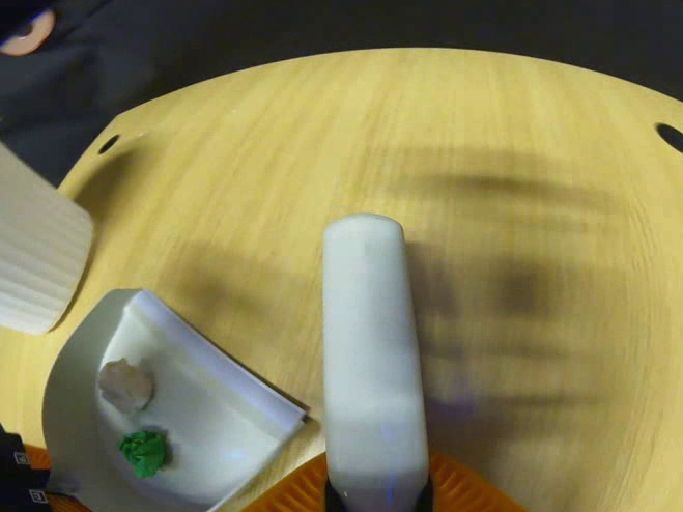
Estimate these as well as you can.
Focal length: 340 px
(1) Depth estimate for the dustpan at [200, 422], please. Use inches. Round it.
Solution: 8
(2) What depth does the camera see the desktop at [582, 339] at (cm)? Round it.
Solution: 17
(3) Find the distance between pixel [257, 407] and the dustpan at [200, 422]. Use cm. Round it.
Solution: 5
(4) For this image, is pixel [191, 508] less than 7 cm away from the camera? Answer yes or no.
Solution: no
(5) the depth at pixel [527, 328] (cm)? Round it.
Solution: 19
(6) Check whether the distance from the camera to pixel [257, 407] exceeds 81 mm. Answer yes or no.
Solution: yes
